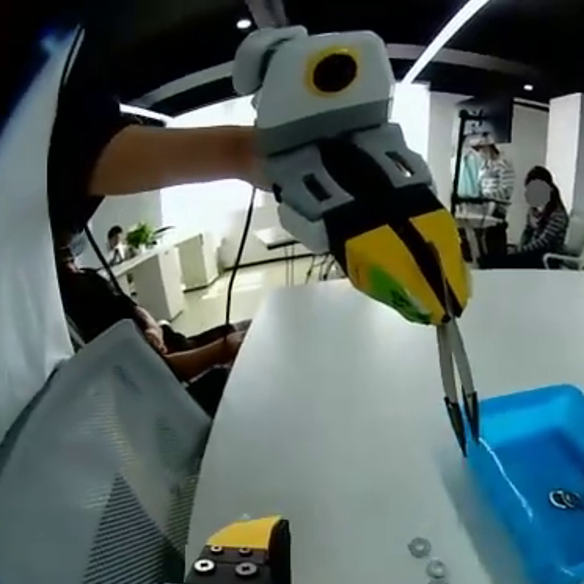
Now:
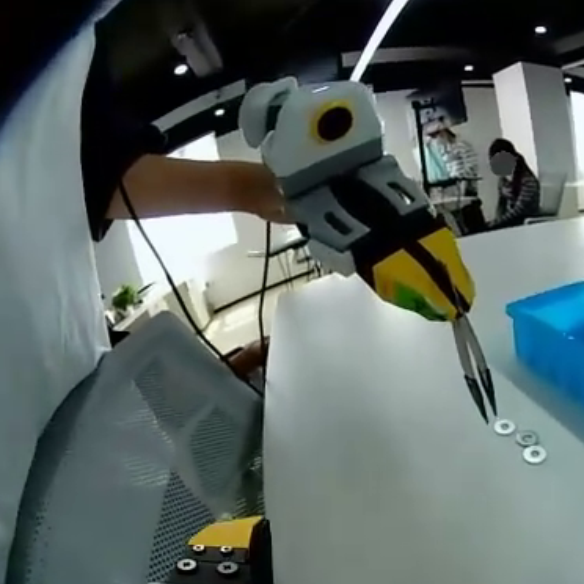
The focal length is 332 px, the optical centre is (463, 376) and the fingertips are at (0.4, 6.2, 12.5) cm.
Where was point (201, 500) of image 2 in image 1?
[141, 521]
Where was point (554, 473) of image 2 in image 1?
out of view
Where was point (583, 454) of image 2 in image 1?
out of view
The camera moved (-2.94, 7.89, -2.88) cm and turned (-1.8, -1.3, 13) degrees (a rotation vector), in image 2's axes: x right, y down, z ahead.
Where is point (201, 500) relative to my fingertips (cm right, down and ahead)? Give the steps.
Match in image 1: (141, 521)
Lens distortion: too large to triangulate
Depth by eye ≈ 18.1 cm
Right of the camera ≈ -19.9 cm
Down from the camera ≈ 9.4 cm
Offset = (right, down, depth) - fingertips = (-19.9, 9.4, 18.1) - (0.4, 6.2, 12.5) = (-20.3, 3.2, 5.6) cm
Would the fingertips close on that exact spot? no
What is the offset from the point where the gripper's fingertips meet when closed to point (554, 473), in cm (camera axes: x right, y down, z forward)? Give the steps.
Match in image 1: out of view, so can't triangulate
Depth by eye ≈ 20.4 cm
Right of the camera ≈ 5.9 cm
Down from the camera ≈ 6.3 cm
Offset = (right, down, depth) - fingertips = (5.9, 6.3, 20.4) - (0.4, 6.2, 12.5) = (5.5, 0.1, 7.9) cm
Would the fingertips close on that exact spot? no
